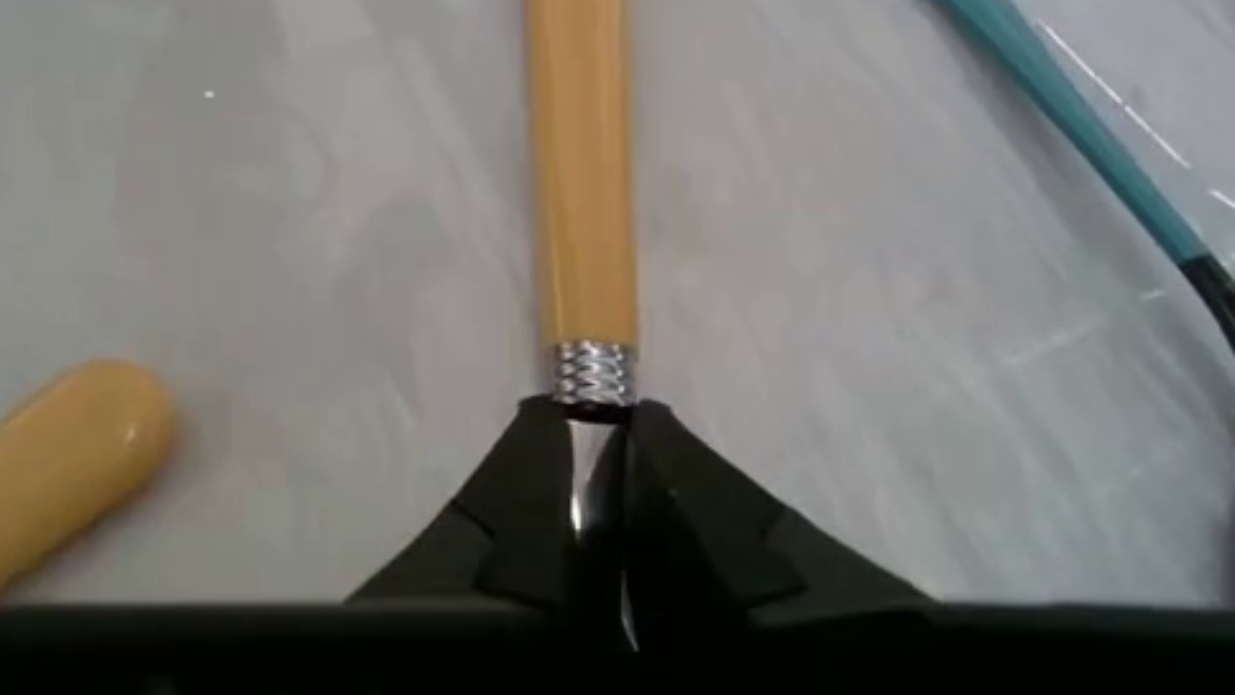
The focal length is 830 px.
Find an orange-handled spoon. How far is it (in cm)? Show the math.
Pixel: (579, 116)
Edge pixels: (537, 220), (631, 215)
Size in pixels = sqrt((631 - 537)^2 + (220 - 215)^2) = 94 px
True size ≈ 1.3 cm
Depth = focal length * true size / size in pixels = 830 * 1.3 / 94 = 11.5 cm
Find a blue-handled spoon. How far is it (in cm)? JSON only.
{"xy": [1070, 90], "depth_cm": 12.4}
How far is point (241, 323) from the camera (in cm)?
10.4
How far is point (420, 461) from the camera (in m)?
0.098
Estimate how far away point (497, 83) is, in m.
0.122
